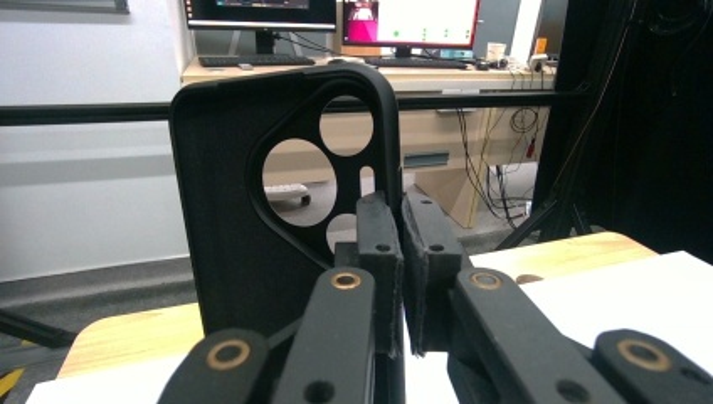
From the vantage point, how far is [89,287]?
4.406 feet

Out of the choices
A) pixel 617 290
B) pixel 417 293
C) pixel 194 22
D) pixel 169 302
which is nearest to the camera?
pixel 417 293

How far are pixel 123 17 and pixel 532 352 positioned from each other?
1310 mm

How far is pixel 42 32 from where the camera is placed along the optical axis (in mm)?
990

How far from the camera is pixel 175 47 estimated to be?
1110 mm

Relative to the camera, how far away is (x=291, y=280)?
6.51 inches

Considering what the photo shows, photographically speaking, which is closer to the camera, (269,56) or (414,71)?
(414,71)

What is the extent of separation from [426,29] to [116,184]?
54.90 inches

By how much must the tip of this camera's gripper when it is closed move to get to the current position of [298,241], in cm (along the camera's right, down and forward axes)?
(-3.7, 1.2, 5.1)

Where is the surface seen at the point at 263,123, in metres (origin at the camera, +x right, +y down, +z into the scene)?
(-0.038, -0.032, 0.149)

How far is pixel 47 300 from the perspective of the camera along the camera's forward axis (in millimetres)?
1277

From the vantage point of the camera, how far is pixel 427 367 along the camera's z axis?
34.4 cm

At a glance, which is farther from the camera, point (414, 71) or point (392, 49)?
point (392, 49)

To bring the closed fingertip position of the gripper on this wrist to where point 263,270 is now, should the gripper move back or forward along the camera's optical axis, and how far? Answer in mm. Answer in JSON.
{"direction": "forward", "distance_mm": 55}

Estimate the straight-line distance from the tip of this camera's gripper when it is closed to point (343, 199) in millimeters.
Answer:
41

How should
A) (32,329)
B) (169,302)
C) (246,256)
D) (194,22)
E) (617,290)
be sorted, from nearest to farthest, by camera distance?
(246,256) < (617,290) < (32,329) < (169,302) < (194,22)

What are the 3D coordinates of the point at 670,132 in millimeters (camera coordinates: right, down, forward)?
(1087, -238, 1250)

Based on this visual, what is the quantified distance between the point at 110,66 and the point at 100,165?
12.76 inches

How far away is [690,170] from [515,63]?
81.4 centimetres

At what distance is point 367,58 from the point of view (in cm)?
166.5

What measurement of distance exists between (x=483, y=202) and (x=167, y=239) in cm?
141.6

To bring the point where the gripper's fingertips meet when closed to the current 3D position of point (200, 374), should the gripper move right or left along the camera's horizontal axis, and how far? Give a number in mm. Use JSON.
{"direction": "left", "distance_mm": 33}

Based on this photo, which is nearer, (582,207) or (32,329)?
(32,329)

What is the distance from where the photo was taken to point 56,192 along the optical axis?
1.18 metres

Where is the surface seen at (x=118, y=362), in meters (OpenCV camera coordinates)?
(-0.235, 0.160, 0.357)

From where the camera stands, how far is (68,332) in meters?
1.14

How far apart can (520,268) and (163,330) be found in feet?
1.54
